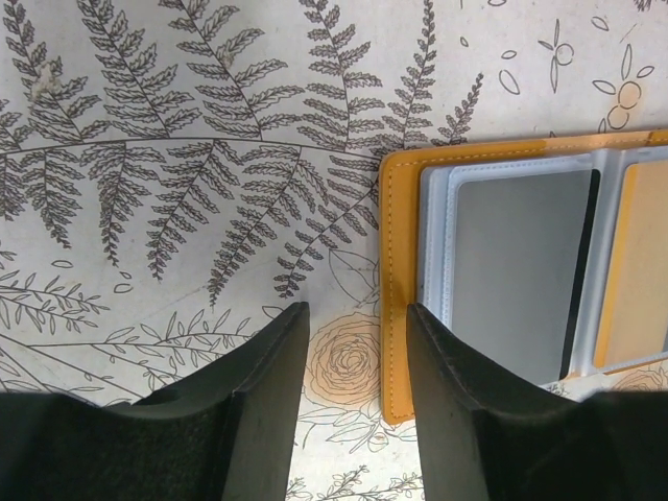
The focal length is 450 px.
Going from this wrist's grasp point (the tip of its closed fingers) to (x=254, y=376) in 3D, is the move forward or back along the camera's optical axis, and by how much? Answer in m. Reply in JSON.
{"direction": "back", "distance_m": 0.063}

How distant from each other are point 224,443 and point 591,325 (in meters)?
0.155

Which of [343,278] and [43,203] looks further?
[343,278]

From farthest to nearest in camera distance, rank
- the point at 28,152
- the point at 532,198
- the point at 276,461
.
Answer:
the point at 532,198 → the point at 28,152 → the point at 276,461

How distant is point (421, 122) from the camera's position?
137 mm

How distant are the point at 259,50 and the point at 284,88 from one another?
1.1 centimetres

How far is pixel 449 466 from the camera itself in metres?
0.075

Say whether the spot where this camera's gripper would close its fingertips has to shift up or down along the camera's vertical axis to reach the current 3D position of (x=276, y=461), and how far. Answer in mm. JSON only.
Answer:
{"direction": "down", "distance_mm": 25}

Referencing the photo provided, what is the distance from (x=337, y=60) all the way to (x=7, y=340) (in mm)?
124

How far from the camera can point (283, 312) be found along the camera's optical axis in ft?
0.442

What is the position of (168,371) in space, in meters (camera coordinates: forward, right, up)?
(0.149, -0.053, -0.039)

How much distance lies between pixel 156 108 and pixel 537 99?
11.5 centimetres

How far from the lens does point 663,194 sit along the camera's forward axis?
0.498ft

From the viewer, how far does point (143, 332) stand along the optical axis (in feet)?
0.468

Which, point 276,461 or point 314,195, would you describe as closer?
point 276,461

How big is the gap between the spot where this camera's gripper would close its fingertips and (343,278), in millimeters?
12

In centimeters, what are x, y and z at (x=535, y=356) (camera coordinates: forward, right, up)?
(16.6, 7.7, -4.1)

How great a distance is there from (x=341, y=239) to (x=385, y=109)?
0.139 feet

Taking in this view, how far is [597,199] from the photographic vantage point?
14.7 centimetres

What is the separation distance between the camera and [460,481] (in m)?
0.067

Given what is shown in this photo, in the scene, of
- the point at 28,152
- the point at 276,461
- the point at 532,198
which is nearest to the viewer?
the point at 276,461

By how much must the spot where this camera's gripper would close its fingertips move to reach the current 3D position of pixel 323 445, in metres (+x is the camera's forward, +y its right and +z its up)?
(0.024, -0.012, -0.055)

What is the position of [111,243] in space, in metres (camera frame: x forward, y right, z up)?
(0.131, -0.063, 0.002)

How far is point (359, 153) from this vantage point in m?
0.136

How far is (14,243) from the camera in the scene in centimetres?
12.6

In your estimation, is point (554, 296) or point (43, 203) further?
point (554, 296)
